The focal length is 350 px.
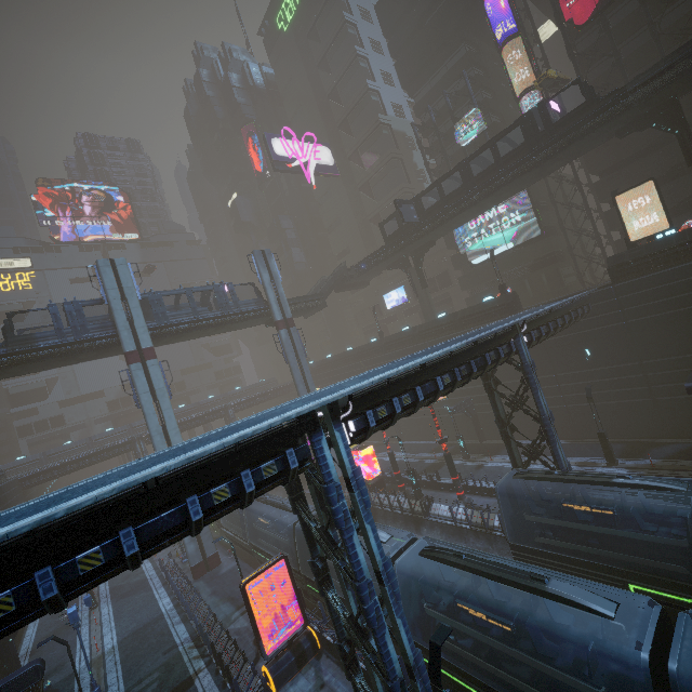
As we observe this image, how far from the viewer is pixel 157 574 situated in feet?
102

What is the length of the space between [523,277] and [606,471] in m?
23.8

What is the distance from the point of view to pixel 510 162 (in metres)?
29.7

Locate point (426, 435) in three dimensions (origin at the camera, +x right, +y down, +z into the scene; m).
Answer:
(10.13, 11.22, 43.53)

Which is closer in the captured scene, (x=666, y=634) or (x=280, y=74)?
(x=666, y=634)

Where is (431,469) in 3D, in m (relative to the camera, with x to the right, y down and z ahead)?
(8.45, 12.18, 34.03)

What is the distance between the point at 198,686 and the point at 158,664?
14.1 ft

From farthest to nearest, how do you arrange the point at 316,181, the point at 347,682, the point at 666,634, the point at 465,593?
1. the point at 316,181
2. the point at 347,682
3. the point at 465,593
4. the point at 666,634

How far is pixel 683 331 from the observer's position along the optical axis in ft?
77.5

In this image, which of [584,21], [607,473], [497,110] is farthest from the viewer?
[497,110]

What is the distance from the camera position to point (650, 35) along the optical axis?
91.2 ft

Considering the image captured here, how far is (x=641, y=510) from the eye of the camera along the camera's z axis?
1856 centimetres

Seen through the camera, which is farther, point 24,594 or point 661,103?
point 661,103

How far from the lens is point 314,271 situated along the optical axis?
78312 mm

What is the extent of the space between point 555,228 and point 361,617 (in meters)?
43.5

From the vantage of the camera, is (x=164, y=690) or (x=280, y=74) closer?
(x=164, y=690)

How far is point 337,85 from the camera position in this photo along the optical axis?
61469mm

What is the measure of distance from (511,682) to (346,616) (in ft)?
16.8

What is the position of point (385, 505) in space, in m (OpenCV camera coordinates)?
(3.35, 13.53, 29.36)

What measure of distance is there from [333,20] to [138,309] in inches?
2447

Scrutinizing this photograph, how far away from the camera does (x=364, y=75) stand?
5712cm

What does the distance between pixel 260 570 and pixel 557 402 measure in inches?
1082

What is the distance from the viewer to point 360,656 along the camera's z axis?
49.6ft
